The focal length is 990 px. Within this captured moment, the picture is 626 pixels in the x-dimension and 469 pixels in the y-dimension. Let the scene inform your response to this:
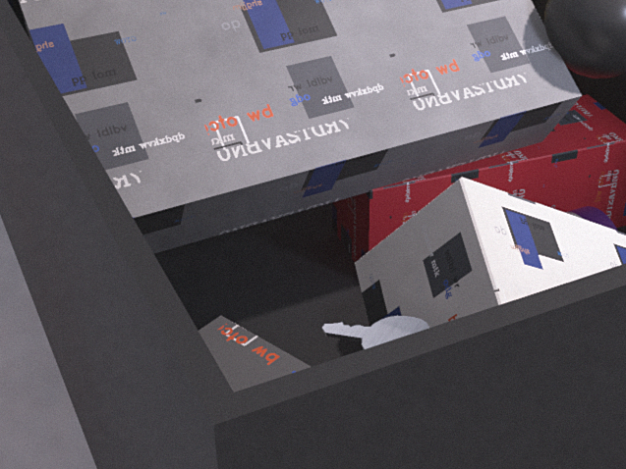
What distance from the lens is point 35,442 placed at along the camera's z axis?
1.643 ft

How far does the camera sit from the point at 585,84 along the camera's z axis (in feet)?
2.267

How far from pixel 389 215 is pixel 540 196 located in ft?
0.334

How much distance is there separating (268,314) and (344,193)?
0.085 m

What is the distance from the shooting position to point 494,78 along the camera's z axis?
1.783 ft

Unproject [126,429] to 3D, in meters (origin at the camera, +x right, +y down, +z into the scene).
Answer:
(-0.063, 0.066, 0.338)

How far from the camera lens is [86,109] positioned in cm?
48.5

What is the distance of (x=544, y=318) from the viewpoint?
0.231 meters

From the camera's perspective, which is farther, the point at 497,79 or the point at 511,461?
the point at 497,79

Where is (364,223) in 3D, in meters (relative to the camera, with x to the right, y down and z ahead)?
(0.030, -0.007, 0.581)

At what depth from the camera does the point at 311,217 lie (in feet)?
2.164

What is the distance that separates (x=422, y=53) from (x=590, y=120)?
0.148 m

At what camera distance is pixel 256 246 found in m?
0.633

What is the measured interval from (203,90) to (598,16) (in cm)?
21.7

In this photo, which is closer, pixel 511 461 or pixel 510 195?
pixel 511 461

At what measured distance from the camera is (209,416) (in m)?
0.204
